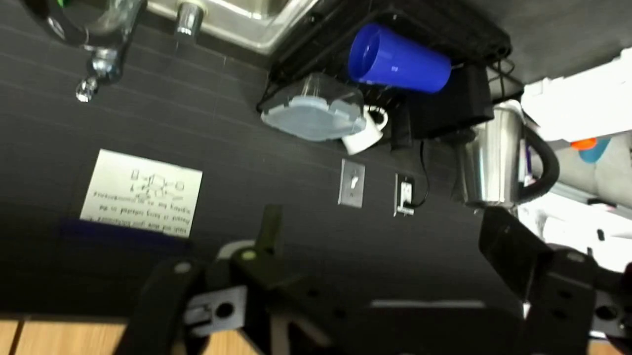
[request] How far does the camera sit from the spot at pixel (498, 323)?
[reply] 8.9cm
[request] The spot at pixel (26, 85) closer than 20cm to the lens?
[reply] no
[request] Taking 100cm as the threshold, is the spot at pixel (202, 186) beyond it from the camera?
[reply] no
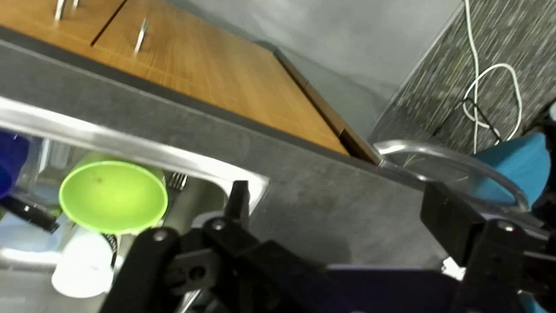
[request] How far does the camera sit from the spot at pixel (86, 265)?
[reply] 51.5cm
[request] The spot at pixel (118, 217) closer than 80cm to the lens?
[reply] yes
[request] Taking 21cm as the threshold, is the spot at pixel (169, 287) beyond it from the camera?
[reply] no
